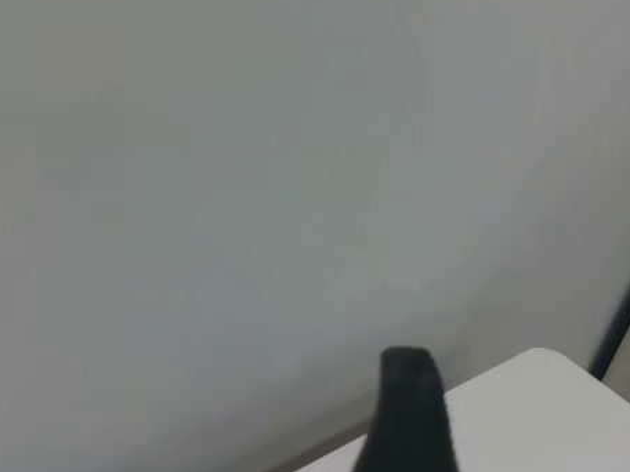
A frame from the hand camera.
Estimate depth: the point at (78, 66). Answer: 37.8 cm.
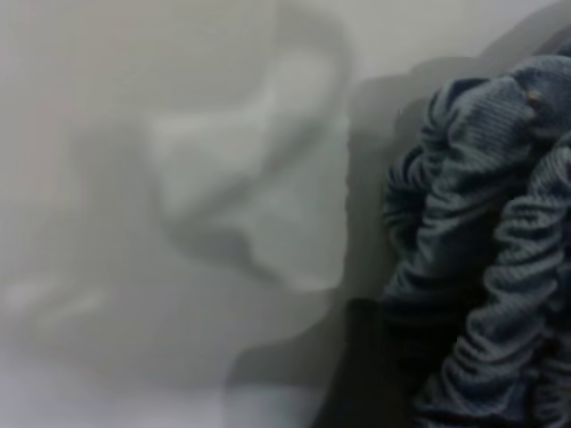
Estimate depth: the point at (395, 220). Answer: 12.7 cm.
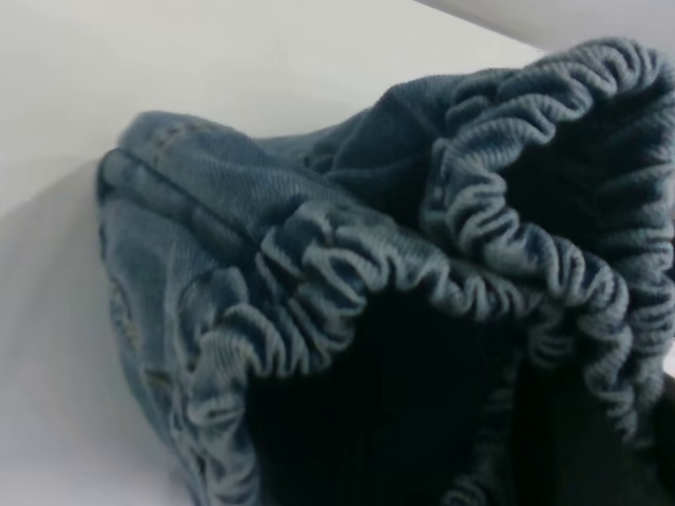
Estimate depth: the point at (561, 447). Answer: 9.4 cm.
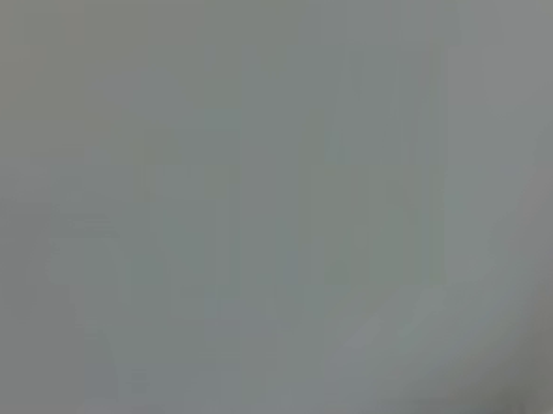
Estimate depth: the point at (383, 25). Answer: 57.4 cm.
